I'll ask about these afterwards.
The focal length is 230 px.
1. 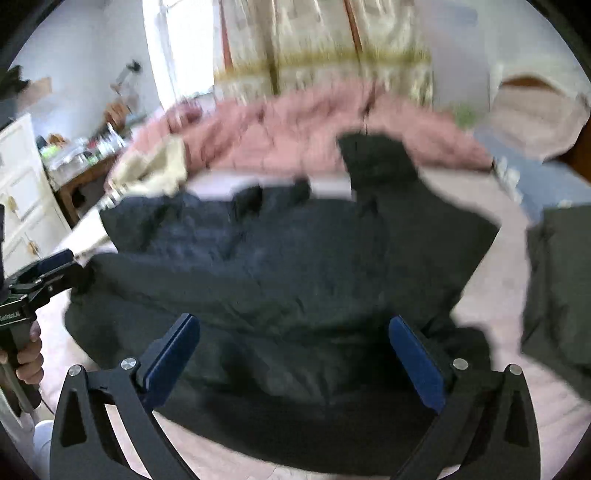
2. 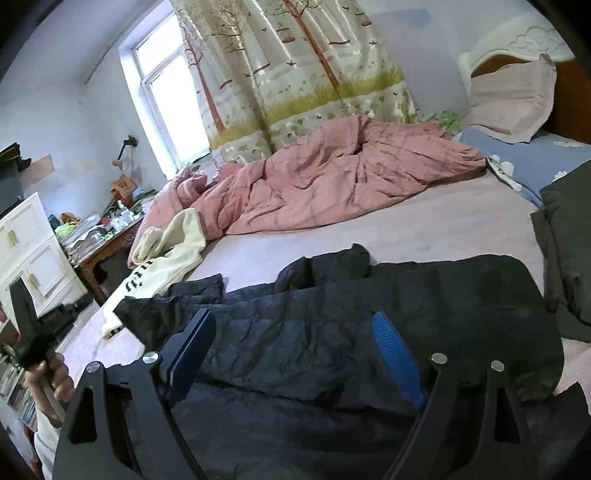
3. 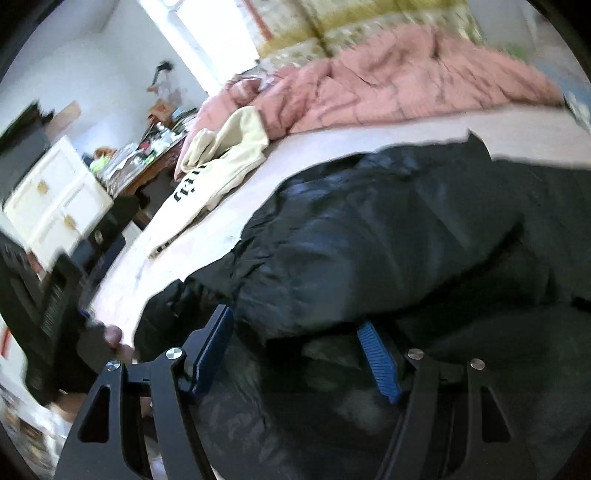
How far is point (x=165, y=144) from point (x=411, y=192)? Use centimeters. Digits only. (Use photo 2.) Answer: 189.8
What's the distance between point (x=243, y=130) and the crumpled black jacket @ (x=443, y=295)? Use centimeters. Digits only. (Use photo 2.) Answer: 122.4
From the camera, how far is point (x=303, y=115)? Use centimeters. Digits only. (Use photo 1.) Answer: 62.5
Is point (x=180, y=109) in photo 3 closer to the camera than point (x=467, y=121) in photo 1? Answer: No
